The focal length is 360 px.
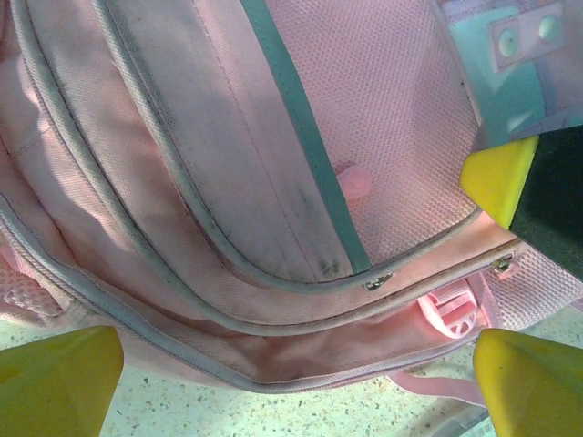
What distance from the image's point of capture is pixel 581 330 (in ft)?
1.076

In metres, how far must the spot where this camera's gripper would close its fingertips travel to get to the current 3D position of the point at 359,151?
0.093

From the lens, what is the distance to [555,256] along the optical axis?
4.77 inches

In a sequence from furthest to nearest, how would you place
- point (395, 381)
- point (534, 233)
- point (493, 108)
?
point (395, 381) > point (493, 108) > point (534, 233)

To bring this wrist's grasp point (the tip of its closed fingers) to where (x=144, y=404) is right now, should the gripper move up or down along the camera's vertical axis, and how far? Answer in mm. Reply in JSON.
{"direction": "down", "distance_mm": 75}

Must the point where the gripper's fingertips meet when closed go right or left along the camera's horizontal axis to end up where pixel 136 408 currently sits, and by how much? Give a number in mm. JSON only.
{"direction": "left", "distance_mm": 91}

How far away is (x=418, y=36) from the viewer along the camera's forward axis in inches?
6.59

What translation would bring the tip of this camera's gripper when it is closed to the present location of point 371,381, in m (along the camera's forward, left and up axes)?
(0.159, -0.056, -0.083)

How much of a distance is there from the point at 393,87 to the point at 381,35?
0.025 meters

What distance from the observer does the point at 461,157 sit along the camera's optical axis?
0.168m

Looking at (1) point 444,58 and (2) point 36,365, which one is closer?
(2) point 36,365

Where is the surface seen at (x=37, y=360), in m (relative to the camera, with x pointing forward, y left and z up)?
(0.072, 0.052, -0.030)

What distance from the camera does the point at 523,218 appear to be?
128mm

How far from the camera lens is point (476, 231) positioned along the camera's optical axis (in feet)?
0.557

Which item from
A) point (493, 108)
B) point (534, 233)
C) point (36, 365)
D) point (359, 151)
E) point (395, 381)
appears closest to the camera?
point (36, 365)

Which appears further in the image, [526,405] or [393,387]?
[393,387]

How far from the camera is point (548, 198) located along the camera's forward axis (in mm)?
122

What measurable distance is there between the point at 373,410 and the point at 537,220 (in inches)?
7.33

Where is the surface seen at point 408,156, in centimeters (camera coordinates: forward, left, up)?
(16.1, -5.3, 2.8)

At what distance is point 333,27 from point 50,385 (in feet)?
0.519

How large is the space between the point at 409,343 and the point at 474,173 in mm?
93

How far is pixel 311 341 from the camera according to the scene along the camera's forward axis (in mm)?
168

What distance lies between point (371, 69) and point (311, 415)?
0.214 metres

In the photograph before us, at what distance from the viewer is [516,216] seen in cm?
13.0

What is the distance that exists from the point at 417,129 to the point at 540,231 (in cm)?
6.7

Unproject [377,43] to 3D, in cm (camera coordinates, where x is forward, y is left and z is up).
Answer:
(16.0, -3.9, 7.9)

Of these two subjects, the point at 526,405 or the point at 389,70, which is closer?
the point at 526,405
